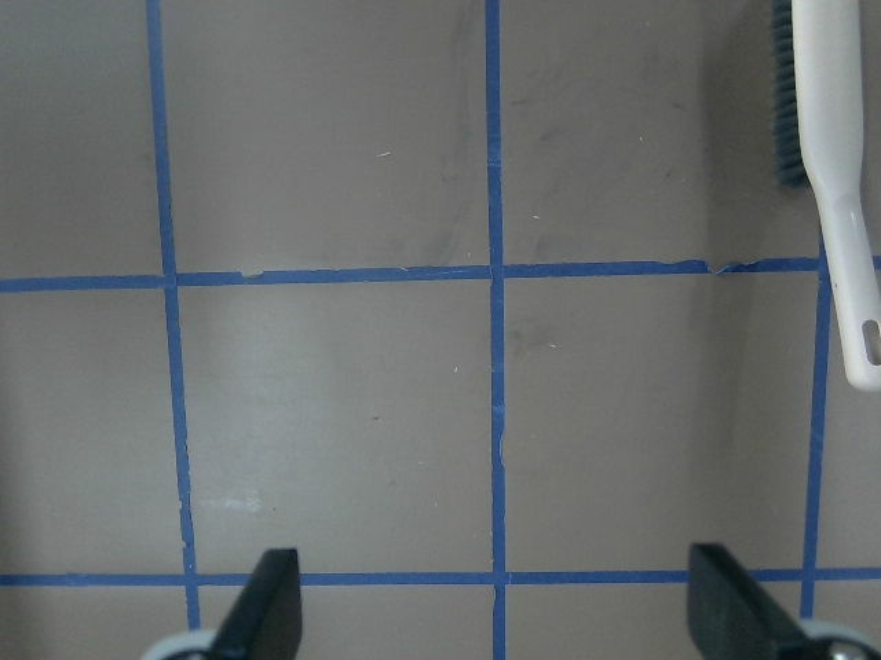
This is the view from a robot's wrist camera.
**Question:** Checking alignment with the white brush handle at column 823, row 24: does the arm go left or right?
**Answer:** Right.

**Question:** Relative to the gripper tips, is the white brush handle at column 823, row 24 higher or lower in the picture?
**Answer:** Higher.

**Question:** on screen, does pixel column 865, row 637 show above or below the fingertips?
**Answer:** Below.

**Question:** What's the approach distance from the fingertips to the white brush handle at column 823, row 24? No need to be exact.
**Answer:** Around 25 centimetres.

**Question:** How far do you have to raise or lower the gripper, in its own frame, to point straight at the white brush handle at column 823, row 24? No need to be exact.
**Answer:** 22 centimetres up.

